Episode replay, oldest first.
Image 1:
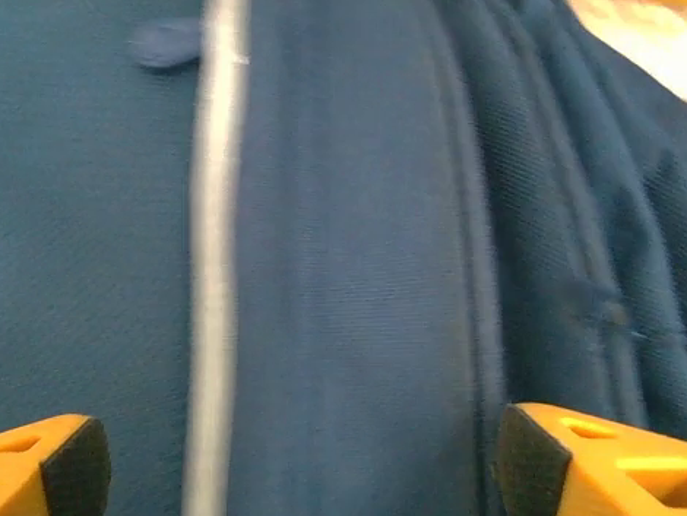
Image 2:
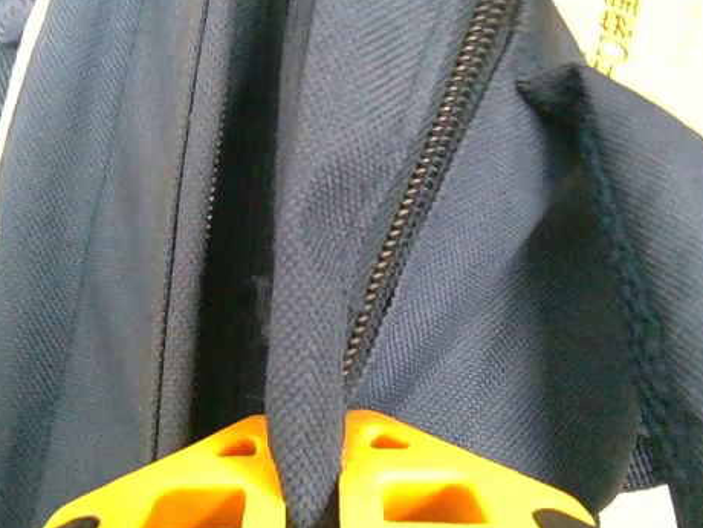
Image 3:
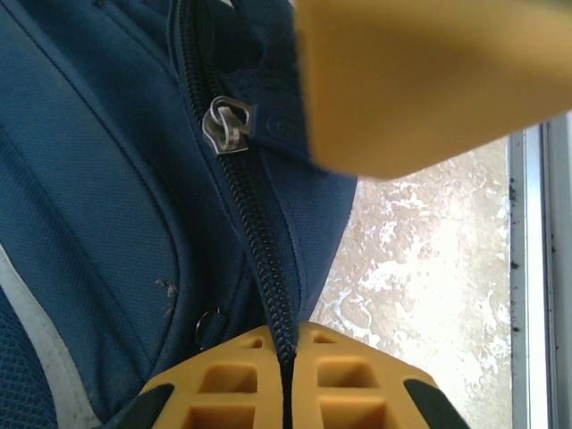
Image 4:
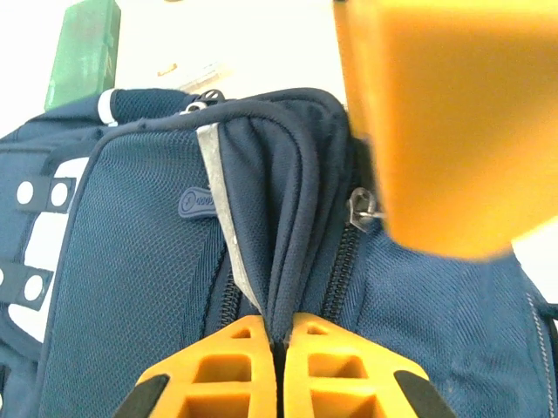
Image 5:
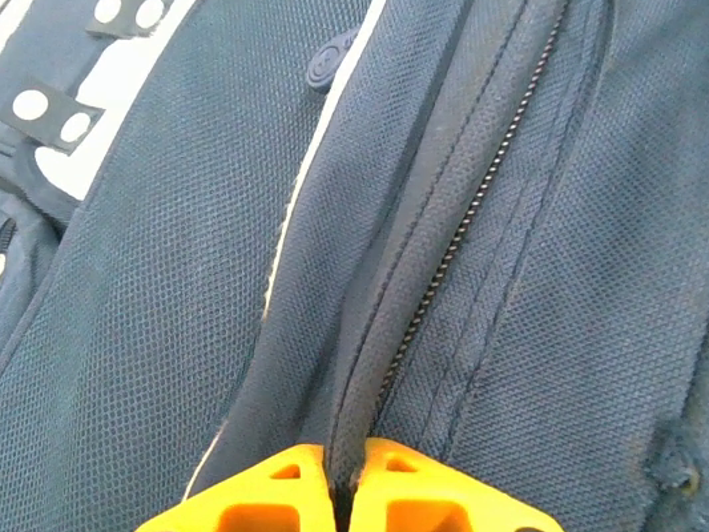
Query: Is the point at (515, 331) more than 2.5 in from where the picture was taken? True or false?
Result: True.
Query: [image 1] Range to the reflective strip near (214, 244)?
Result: ~4.7 in.
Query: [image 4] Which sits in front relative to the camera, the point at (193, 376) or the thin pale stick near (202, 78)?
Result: The point at (193, 376).
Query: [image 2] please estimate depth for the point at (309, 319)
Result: ~3.1 in.
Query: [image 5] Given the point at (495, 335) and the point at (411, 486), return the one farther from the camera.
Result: The point at (495, 335).
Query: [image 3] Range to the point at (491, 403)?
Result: ~5.9 in.
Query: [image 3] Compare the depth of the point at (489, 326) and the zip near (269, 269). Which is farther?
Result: The point at (489, 326).
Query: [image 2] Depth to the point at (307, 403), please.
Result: ~2.9 in.
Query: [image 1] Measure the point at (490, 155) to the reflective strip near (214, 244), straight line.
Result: ~2.5 in.
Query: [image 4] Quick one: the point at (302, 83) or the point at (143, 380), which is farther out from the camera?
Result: The point at (302, 83).
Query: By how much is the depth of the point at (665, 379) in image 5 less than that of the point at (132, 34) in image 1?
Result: 1.4 in.
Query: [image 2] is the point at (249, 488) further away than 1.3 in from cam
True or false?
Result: True.
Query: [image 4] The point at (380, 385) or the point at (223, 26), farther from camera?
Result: The point at (223, 26).
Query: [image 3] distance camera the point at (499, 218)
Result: ~6.9 in.
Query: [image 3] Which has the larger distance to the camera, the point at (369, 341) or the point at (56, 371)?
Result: The point at (369, 341).
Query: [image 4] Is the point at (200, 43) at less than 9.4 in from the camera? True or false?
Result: False.
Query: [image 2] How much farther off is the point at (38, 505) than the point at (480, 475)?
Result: ~2.0 in.
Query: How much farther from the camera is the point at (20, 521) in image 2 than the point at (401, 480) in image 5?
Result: 1.9 in.
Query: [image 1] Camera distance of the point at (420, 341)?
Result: ~4.4 in.
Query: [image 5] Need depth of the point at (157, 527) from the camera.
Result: ~2.5 in.
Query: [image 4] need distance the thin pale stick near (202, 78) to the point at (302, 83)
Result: ~4.4 in.
